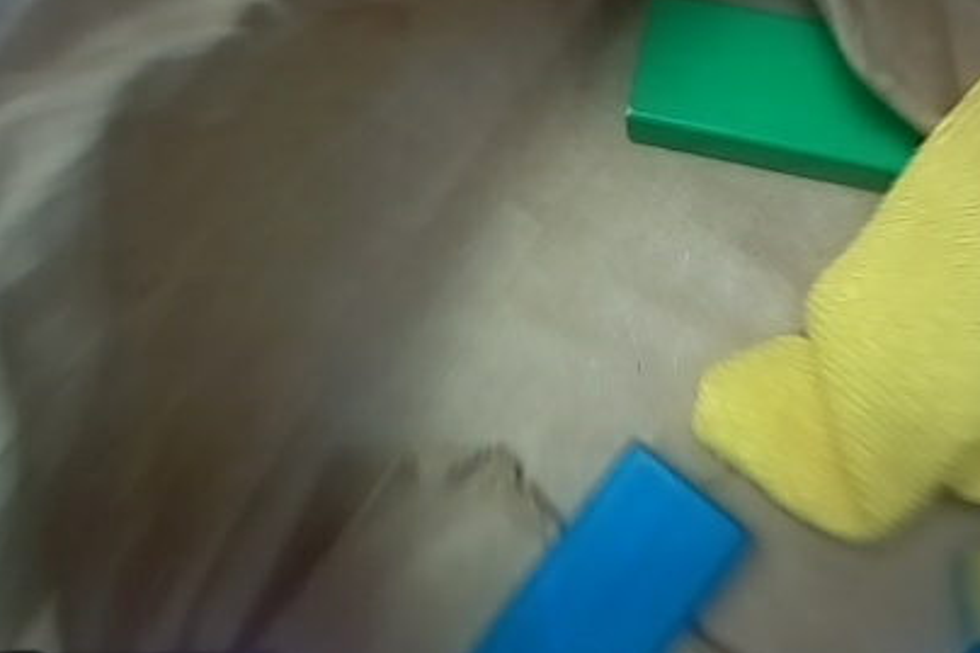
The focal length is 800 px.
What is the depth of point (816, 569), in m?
0.171
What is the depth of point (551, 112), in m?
0.179
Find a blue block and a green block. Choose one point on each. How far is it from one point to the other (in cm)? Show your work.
Blue block: at (648, 547), depth ≈ 15.5 cm
Green block: at (741, 86), depth ≈ 16.7 cm
Difference across the image ≈ 9.7 cm
Depth difference = 16.7 − 15.5 = 1.2 cm
Straight-line distance = √(difference across the image² + depth difference²) = √(9.7² + 1.2²) = 9.8 cm
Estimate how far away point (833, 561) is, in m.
0.171
